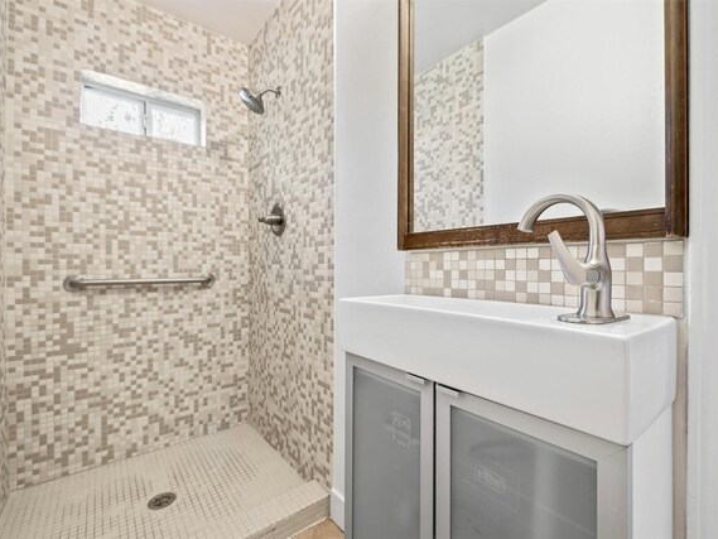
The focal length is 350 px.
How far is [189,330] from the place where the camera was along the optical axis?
1.86m

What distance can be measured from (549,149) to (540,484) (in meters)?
0.79

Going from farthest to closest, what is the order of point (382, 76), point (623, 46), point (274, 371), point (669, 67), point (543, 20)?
point (274, 371) → point (382, 76) → point (543, 20) → point (623, 46) → point (669, 67)

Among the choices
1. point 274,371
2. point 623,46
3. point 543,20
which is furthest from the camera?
point 274,371

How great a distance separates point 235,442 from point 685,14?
2225 mm

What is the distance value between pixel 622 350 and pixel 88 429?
6.74ft

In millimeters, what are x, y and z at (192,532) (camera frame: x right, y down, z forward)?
(-600, 942, 1243)

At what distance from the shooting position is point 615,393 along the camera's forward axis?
495 millimetres

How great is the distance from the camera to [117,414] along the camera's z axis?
1.66m

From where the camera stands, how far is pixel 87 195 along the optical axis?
1.57 metres

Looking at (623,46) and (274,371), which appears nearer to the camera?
(623,46)

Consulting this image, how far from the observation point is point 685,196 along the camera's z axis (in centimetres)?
67

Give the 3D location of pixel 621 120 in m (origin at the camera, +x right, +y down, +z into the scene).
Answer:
(0.59, -0.34, 0.81)

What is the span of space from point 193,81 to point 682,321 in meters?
2.20

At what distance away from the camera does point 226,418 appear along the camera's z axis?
1.97m

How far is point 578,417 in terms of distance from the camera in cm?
53

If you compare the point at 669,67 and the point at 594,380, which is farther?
the point at 669,67

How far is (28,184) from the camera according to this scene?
1439mm

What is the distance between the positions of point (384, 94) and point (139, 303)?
4.92ft

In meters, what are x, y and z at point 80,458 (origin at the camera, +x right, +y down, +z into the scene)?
(-1.28, 0.87, 1.57)

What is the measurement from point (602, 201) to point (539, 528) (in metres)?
0.69

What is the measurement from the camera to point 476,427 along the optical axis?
72 cm
